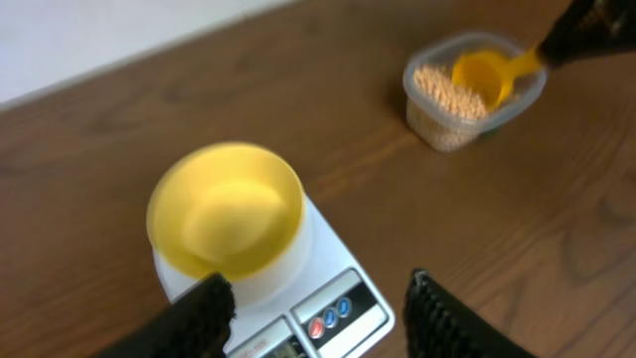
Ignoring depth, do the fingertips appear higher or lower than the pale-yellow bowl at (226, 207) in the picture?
Lower.
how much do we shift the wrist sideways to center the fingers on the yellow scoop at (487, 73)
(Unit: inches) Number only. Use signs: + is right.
7.1
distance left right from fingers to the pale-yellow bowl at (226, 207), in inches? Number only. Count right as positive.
-3.4
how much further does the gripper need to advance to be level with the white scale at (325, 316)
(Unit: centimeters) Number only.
12.2
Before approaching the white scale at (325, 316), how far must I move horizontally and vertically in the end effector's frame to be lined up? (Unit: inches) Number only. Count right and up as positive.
[0.2, -5.9]
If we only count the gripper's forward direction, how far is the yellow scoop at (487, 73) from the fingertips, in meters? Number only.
0.292
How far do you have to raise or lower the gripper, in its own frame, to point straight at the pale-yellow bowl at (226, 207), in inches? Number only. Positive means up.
-3.1
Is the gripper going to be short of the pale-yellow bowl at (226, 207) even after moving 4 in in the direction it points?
Yes.
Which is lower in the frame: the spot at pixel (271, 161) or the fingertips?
The fingertips.
